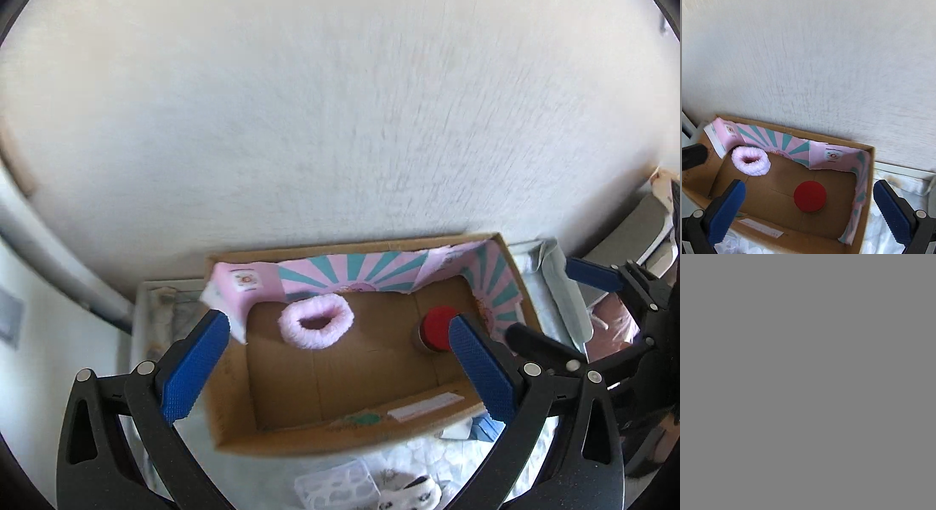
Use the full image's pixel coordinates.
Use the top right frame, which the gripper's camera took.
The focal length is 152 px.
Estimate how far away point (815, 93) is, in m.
0.17
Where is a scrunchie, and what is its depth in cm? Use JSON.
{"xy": [750, 162], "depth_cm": 26.9}
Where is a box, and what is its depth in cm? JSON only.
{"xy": [798, 242], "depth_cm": 16.5}
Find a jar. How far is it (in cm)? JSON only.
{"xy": [810, 196], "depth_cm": 21.3}
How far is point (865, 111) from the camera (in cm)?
17.2
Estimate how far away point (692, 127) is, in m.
0.34
